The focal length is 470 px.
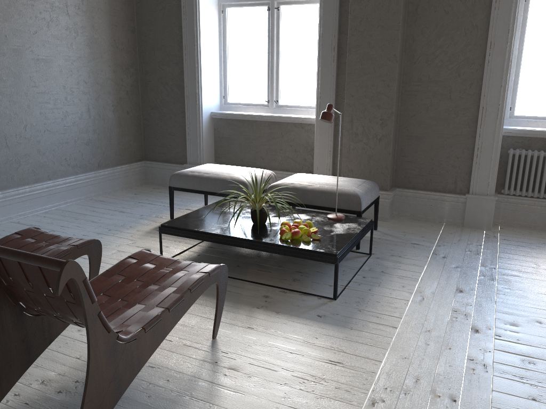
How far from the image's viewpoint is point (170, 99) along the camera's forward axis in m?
5.40

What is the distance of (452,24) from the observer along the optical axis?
13.3 ft

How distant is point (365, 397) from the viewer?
6.51 ft

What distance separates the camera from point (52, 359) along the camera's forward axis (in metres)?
2.20

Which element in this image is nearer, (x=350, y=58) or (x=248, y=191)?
(x=248, y=191)

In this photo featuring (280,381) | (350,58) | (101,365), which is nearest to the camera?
(101,365)

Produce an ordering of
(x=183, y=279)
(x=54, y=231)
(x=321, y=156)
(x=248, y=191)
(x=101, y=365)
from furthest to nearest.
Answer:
(x=321, y=156) > (x=54, y=231) > (x=248, y=191) > (x=183, y=279) > (x=101, y=365)

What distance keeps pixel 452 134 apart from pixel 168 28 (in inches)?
128

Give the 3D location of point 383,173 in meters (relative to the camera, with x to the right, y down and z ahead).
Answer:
(0.84, -0.29, 4.40)

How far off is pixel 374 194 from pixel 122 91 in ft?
10.3

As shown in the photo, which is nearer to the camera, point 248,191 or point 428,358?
point 428,358

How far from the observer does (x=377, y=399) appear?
197 cm

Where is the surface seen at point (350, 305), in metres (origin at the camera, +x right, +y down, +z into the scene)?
(0.33, 0.60, 2.79)

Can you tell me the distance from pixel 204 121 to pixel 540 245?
359 centimetres

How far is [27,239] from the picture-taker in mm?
2719

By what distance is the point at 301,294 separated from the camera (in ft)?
9.57

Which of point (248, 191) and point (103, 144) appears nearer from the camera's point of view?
point (248, 191)

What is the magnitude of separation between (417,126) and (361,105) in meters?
0.56

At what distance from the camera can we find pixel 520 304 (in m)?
2.85

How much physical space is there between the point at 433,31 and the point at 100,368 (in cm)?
375

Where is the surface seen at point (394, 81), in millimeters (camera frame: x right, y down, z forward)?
(895, -1084, 4167)

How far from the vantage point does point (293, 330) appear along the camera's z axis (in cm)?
249

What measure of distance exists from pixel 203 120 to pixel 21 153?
1856 millimetres
